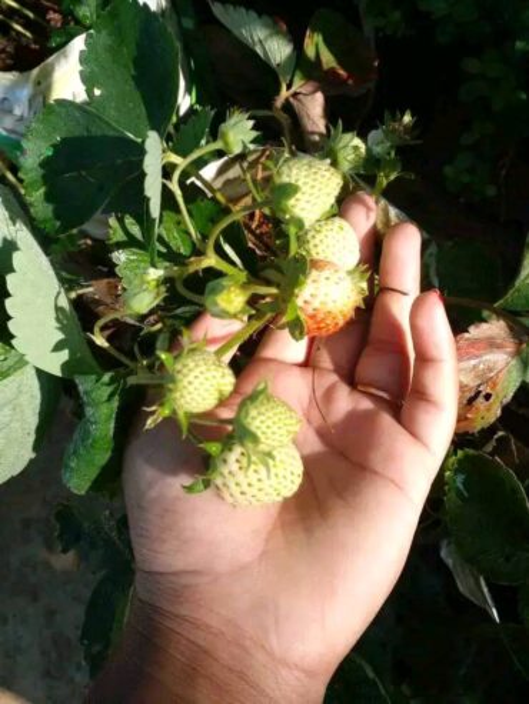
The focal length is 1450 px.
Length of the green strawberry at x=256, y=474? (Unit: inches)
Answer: 0.9 in
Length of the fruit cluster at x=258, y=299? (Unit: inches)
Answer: 3.6 in
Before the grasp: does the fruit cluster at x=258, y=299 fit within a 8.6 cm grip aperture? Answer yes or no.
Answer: yes
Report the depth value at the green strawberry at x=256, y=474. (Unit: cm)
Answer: 37.5 cm
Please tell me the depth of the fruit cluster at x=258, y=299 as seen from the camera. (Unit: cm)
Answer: 41.0 cm
